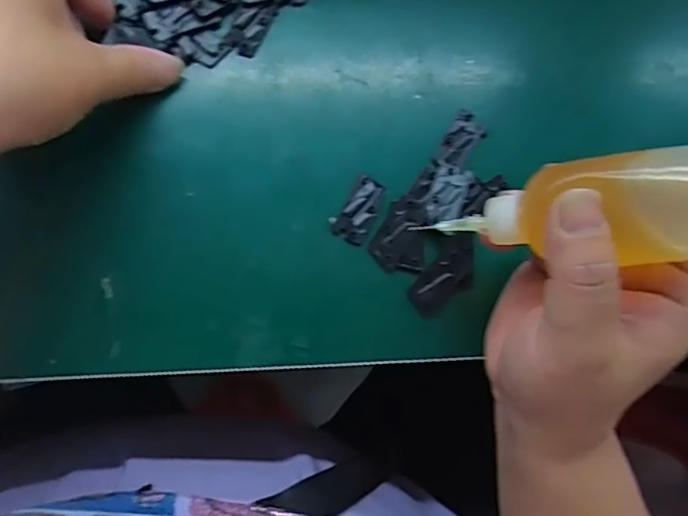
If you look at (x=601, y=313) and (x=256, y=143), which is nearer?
(x=601, y=313)

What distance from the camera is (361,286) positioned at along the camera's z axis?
0.975 feet

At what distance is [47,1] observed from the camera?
0.731 ft

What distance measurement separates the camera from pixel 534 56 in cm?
79.2

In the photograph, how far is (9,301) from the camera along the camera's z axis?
27.1 centimetres

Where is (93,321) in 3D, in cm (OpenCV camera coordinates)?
(-11.8, 3.0, 27.6)

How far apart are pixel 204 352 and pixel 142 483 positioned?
9.6 centimetres

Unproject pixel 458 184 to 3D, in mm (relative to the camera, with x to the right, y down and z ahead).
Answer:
(57, -37, 301)

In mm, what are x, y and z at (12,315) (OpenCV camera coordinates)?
(-154, 27, 270)

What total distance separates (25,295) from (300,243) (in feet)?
0.434

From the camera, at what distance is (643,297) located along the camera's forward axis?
23.0 cm

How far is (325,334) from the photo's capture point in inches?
11.46

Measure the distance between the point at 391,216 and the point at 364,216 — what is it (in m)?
0.014

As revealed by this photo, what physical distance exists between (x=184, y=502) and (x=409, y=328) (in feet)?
0.432

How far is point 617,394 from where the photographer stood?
23.4 centimetres

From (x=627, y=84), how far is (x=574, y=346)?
612 millimetres

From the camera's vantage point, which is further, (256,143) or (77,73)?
(256,143)

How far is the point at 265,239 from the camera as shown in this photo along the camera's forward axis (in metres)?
0.292

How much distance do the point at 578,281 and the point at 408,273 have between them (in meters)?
0.101

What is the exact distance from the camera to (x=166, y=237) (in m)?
0.286
